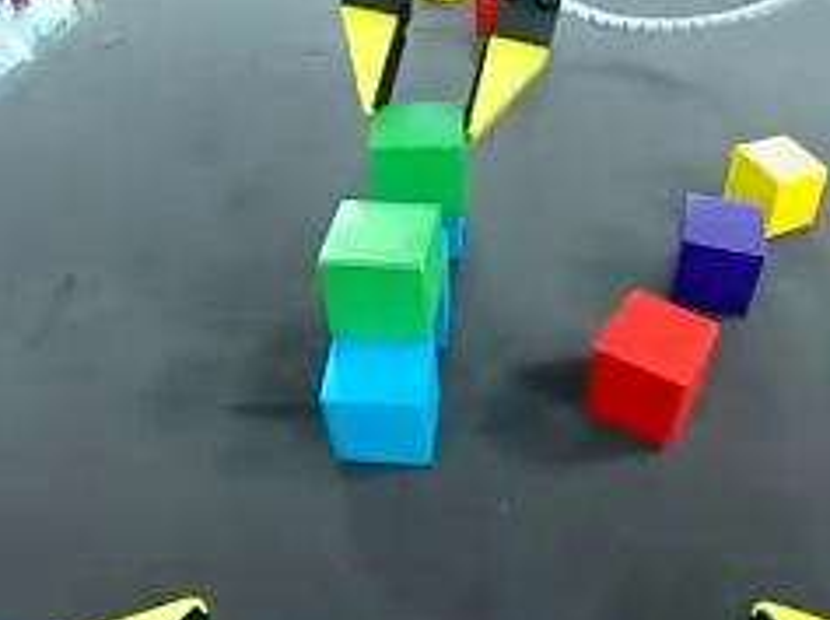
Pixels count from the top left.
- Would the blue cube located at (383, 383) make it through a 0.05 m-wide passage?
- yep
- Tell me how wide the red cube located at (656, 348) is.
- 0.033 m
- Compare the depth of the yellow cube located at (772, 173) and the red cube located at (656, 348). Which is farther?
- the yellow cube
